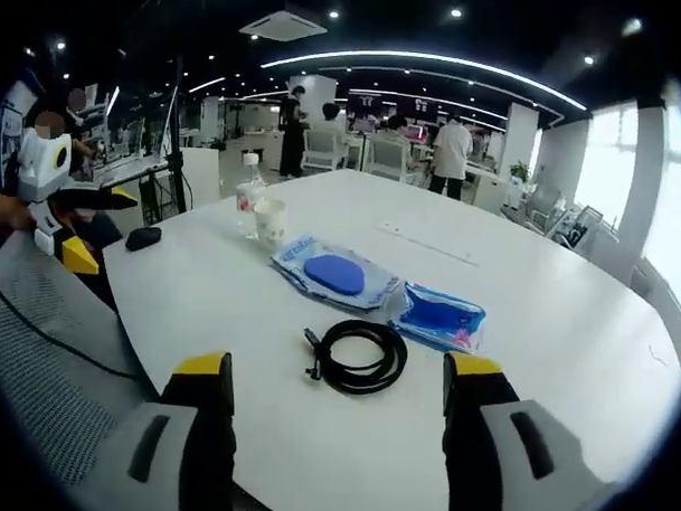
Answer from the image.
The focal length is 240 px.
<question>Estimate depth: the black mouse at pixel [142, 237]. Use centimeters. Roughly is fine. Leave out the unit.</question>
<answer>39</answer>
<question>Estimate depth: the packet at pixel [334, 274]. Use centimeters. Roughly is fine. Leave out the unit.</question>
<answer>38</answer>
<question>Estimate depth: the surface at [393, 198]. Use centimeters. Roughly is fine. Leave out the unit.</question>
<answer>84</answer>
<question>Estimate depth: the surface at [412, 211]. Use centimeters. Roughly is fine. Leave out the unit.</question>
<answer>74</answer>
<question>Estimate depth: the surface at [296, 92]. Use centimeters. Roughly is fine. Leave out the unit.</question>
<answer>299</answer>
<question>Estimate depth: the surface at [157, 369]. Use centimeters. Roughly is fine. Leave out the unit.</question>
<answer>19</answer>
